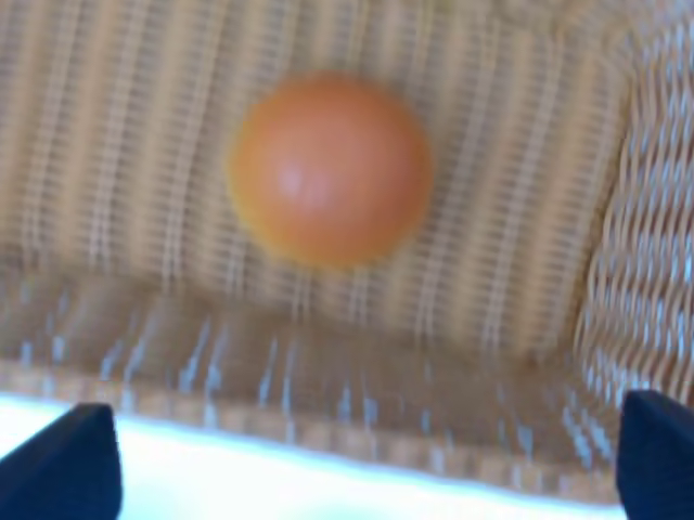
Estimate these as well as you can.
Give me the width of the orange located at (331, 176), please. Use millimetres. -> ~64 millimetres
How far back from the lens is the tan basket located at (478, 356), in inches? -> ~9.5 inches
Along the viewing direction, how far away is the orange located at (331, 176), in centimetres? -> ~19.2 centimetres
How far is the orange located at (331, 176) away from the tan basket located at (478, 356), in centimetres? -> ~9.4 centimetres
